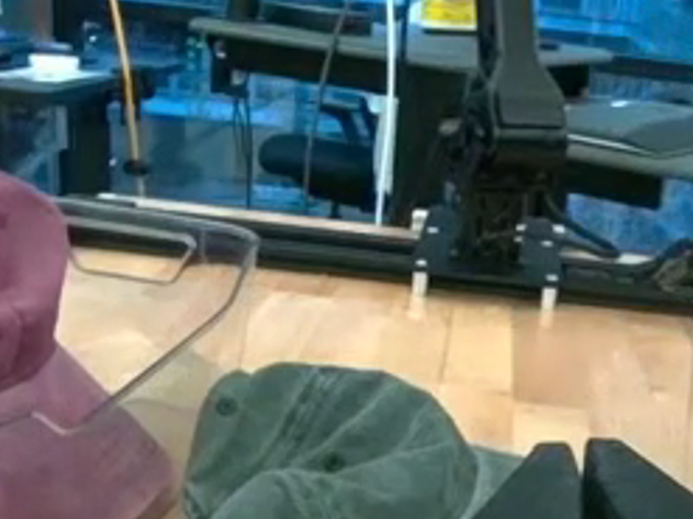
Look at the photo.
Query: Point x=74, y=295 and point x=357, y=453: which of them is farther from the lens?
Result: Point x=74, y=295.
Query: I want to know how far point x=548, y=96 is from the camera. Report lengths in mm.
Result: 705 mm.
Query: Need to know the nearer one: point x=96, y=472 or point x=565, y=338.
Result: Point x=96, y=472.
